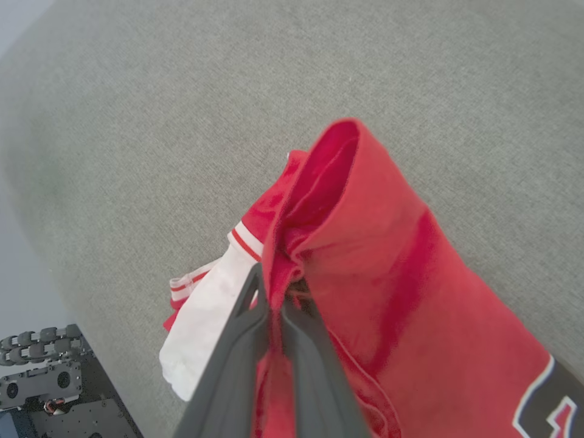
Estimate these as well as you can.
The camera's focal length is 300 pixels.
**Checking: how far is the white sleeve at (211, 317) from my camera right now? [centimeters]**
18.2

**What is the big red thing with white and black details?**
It looks like a red piece of clothing, possibly a sports jersey.

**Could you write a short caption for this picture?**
A gripper's dark fingers pinch a crumpled red and white garment on a plain grey surface.

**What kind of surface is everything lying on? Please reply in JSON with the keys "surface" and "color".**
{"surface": "flat, finely speckled surface", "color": "grey"}

